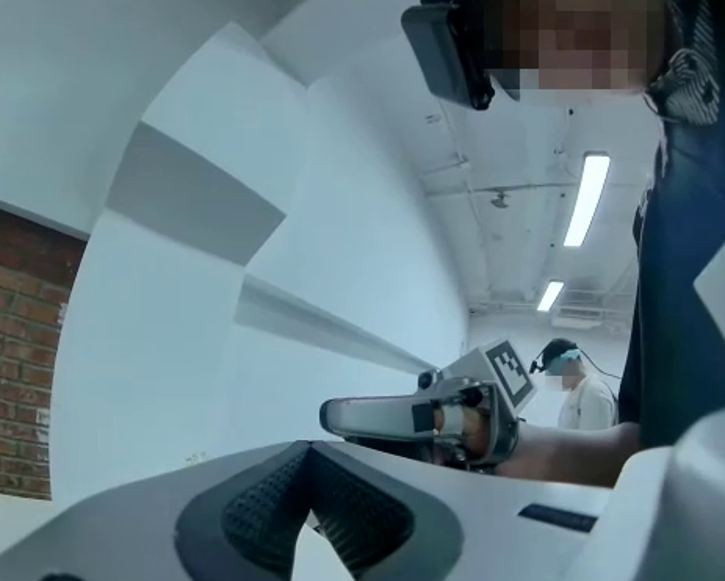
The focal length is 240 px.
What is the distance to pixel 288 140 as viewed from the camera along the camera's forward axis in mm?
566

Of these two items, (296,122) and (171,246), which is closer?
(171,246)

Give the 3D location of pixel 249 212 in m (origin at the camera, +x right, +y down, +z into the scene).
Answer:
(-0.245, -0.186, 0.493)

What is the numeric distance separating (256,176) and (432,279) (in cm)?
200.9

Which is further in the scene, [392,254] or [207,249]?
[392,254]

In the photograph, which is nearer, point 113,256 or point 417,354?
point 113,256

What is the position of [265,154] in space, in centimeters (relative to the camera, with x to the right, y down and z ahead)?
(-20.9, -32.8, 49.9)

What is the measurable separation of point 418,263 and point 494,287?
247.0 cm

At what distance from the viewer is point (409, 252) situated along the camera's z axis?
1.740 metres

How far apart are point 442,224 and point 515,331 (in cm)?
274.1

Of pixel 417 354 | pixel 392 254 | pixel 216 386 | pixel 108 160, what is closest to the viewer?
pixel 108 160

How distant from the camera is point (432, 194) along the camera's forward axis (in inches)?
87.90

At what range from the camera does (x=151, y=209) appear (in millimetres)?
365

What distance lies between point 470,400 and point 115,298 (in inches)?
23.75

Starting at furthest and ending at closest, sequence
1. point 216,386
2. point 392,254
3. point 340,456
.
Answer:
point 392,254, point 216,386, point 340,456

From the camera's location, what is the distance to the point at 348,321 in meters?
1.038

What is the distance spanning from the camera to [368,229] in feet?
4.064

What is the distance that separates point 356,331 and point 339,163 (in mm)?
810

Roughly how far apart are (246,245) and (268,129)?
0.296 meters

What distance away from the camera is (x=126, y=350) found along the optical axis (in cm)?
32.4

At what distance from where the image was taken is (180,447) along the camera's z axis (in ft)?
1.273

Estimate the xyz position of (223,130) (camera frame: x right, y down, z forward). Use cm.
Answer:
(-26.6, -34.8, 40.3)

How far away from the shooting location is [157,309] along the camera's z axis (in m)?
0.390
